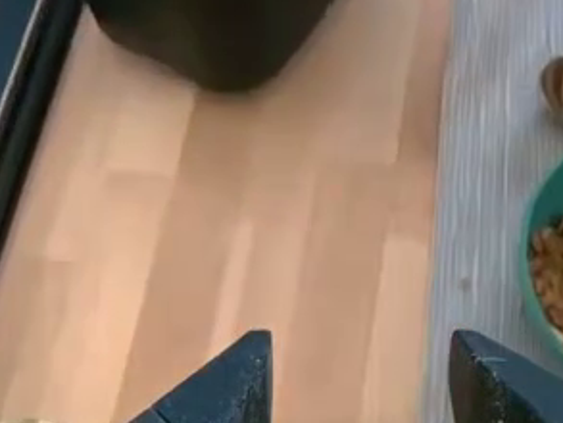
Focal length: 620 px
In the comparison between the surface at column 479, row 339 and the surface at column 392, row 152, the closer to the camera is the surface at column 479, row 339.
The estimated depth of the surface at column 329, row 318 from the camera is 0.375 m.
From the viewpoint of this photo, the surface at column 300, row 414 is 0.356 m away.
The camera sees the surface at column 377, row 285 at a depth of 0.380 m.
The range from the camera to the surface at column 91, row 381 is 0.374 m.
